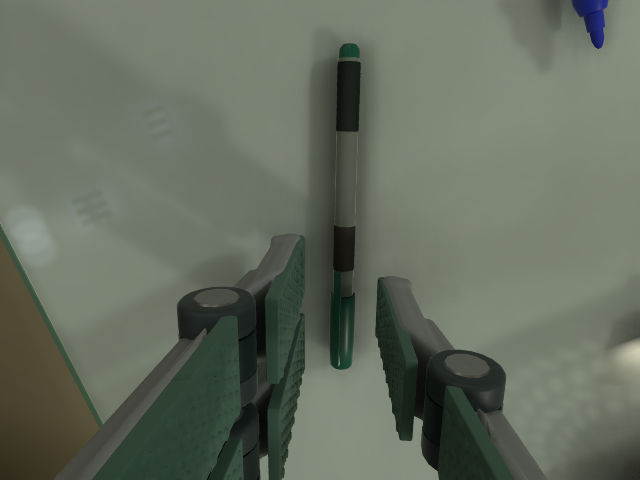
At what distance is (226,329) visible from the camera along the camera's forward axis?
0.104m

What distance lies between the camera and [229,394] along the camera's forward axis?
0.353 feet

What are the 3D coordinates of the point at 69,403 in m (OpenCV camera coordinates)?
(-0.395, 0.258, 0.731)

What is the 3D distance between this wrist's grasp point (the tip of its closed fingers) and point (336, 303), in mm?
33

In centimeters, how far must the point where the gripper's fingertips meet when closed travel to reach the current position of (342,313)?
3.5

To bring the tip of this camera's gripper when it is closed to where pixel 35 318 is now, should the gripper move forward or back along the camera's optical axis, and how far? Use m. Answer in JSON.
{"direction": "forward", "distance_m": 0.522}

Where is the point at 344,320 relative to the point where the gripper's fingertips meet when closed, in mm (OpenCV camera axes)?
(3, 3, 36)

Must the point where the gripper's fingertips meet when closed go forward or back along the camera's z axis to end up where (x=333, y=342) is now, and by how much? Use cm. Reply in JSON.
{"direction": "forward", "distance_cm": 3.8}

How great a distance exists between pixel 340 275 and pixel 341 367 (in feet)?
0.150

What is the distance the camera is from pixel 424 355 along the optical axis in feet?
0.444

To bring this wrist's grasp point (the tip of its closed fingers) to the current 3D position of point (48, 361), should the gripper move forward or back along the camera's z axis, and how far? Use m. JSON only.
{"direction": "forward", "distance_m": 0.540}

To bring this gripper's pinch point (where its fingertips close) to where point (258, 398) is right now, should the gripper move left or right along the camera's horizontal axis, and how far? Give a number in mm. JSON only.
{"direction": "left", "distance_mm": 26}

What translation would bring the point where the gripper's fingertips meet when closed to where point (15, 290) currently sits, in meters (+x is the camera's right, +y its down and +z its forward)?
(-0.458, 0.041, 0.512)

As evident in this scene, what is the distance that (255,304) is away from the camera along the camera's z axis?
12.1 centimetres

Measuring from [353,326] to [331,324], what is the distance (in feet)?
0.033

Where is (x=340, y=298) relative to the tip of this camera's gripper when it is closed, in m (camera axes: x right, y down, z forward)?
(0.001, -0.007, 0.032)

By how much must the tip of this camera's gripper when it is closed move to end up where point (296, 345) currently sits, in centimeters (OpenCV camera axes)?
(-1.6, 0.6, -0.2)

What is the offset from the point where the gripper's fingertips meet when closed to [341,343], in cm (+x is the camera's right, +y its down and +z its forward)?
(0.2, 1.4, 3.8)

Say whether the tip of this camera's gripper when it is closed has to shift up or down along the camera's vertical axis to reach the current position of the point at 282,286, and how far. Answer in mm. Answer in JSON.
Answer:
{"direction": "up", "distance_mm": 20}
